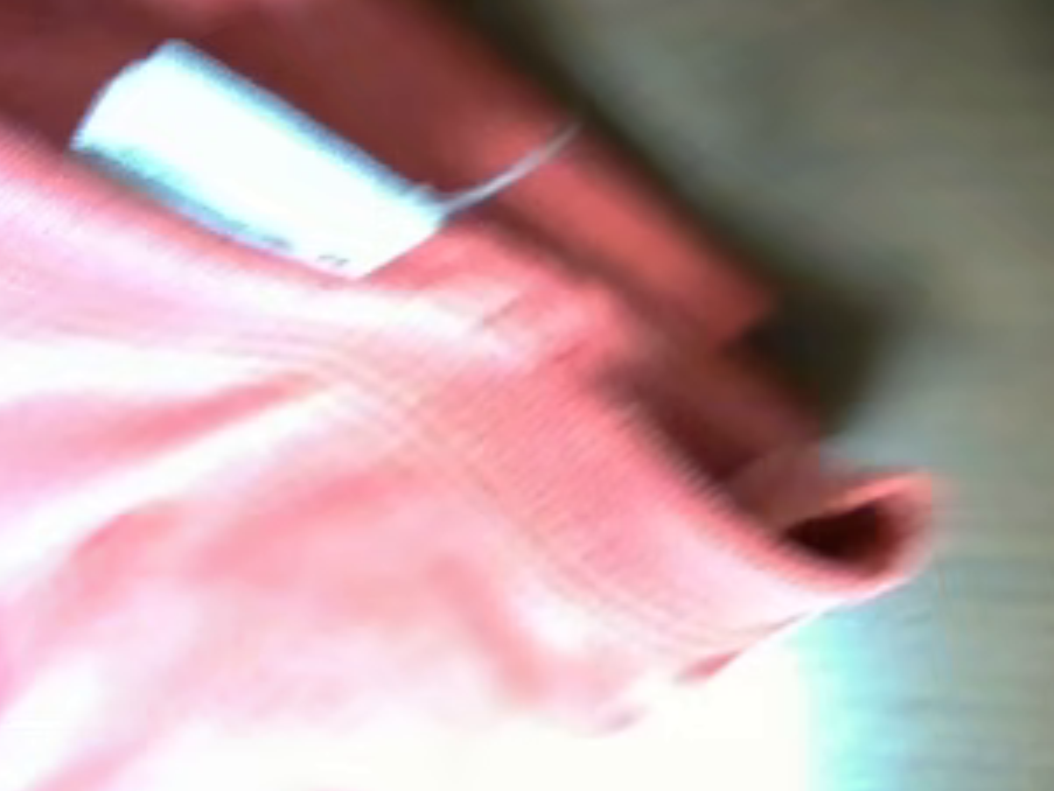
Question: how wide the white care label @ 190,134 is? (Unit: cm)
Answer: 1.8cm

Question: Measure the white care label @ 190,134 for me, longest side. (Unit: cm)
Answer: 4.3cm

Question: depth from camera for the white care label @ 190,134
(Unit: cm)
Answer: 14.6cm

